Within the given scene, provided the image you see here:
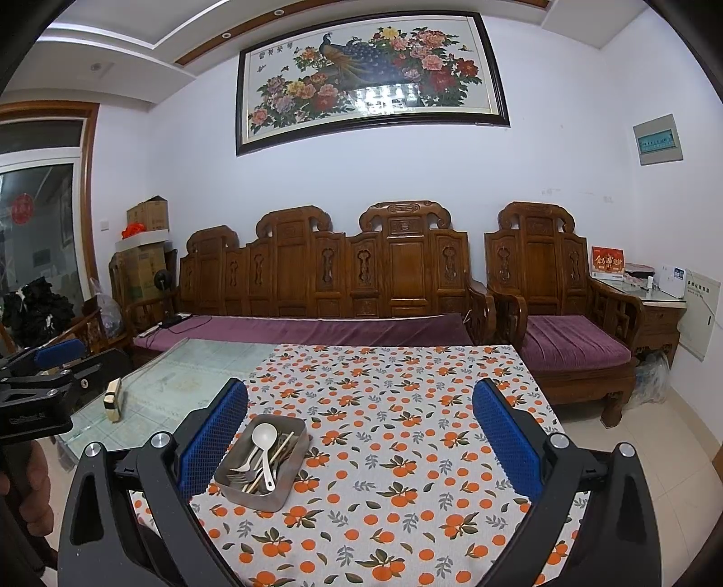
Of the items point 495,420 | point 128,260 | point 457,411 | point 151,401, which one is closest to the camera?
point 495,420

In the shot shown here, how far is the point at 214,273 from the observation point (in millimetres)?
1835

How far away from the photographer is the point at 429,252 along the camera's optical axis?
1.505 m

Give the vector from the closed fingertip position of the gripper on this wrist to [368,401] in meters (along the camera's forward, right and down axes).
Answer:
(0.526, 0.019, 0.201)

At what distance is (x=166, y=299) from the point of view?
69.76 inches

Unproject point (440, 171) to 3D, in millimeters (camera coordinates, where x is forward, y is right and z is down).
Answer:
(1423, 465, -764)

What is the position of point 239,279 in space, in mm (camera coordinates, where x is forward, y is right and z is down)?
(1786, -828, -176)

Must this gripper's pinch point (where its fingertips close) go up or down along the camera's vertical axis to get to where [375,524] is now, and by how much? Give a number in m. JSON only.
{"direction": "down", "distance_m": 0.300}

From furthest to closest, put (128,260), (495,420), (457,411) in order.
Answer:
1. (128,260)
2. (457,411)
3. (495,420)

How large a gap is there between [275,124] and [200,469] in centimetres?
200.0

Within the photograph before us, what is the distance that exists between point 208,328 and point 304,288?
0.668m

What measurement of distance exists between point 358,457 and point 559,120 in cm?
203.8

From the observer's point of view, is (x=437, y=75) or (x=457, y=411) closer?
(x=457, y=411)

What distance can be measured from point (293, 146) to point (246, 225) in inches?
24.85

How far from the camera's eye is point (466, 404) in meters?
0.601

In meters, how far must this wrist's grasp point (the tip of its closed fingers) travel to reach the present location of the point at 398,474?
0.406

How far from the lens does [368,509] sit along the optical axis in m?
0.358

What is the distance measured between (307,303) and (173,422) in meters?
1.165

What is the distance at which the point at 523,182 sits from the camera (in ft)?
4.322

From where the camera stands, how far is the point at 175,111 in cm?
163.1

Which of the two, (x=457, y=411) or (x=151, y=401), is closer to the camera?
(x=457, y=411)

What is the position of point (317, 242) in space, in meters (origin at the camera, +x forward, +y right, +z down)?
(1.650, -0.254, -0.380)

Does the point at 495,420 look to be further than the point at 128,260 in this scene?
No

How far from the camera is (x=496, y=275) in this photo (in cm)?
143.1

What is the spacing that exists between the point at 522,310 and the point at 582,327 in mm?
585

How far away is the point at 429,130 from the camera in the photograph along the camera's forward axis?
1365 millimetres

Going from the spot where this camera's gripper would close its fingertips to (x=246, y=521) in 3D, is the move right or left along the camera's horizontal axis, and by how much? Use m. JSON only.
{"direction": "left", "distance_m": 0.186}
